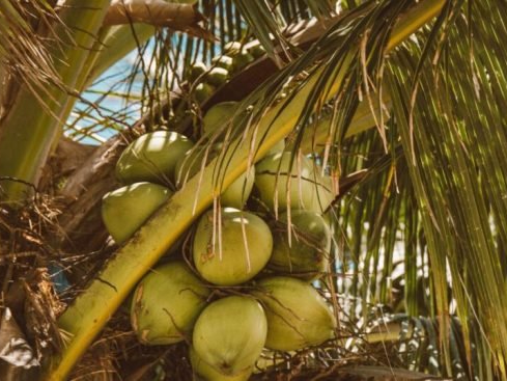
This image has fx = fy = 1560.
Input: In the real world, how wide is the green coconut located at (167,304), in meters?
Output: 0.21 m.
Input: Depth of the green coconut located at (167,304) from the viewer, in meters?
Output: 3.74 m.
